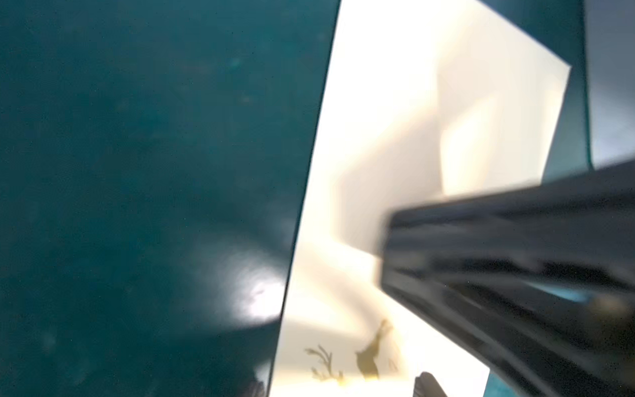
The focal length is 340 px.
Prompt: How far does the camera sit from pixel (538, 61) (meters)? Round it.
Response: 0.12 meters

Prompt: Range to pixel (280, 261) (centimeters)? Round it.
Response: 9 centimeters

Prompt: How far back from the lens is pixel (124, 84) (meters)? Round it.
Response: 0.06 meters

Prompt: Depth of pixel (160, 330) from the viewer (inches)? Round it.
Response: 3 inches

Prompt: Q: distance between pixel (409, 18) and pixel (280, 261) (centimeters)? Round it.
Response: 7 centimeters

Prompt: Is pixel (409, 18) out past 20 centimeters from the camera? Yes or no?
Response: No

